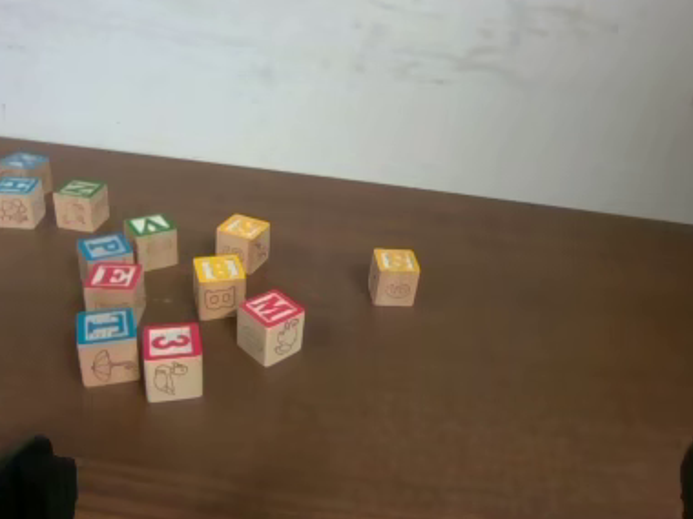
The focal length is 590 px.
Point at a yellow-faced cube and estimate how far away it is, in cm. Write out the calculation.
Pixel: (243, 232)
Edges: (218, 242), (269, 246)
Span in the image = sqrt((269 - 218)^2 + (246 - 242)^2) = 51 px
Real span: about 3.9 cm
Distance from the camera = focal length * real span / span in the image = 590 * 3.9 / 51 = 45.1 cm
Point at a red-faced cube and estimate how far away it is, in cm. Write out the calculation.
Pixel: (170, 348)
Edges: (170, 324), (175, 398)
Span in the image = sqrt((175 - 170)^2 + (398 - 324)^2) = 74 px
Real span: about 4.1 cm
Distance from the camera = focal length * real span / span in the image = 590 * 4.1 / 74 = 32.7 cm
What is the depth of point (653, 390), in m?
0.39
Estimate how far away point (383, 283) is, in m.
0.42
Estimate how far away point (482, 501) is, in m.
0.30
